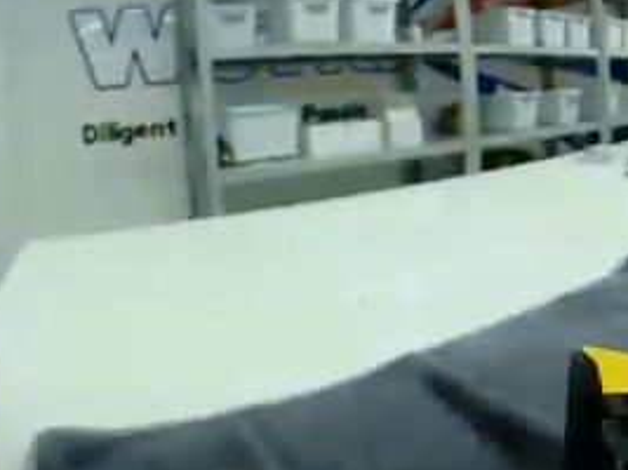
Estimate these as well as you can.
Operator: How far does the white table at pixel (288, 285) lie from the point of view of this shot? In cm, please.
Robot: 69.9 centimetres.
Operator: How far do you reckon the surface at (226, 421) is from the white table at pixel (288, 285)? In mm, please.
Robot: 325 millimetres.
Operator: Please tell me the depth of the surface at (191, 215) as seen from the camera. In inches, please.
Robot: 110.6 inches.
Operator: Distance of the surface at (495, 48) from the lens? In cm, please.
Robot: 277.4 centimetres.
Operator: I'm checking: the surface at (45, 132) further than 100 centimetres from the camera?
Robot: Yes.
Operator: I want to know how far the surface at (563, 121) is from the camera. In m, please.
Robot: 3.306 metres.
